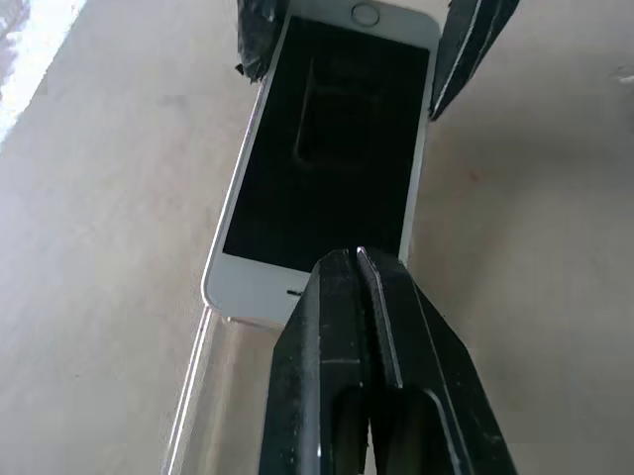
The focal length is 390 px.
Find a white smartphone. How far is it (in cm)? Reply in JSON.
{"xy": [327, 173], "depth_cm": 11.7}
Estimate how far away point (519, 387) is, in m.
0.11
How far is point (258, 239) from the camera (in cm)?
11.2
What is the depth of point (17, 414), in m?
0.10
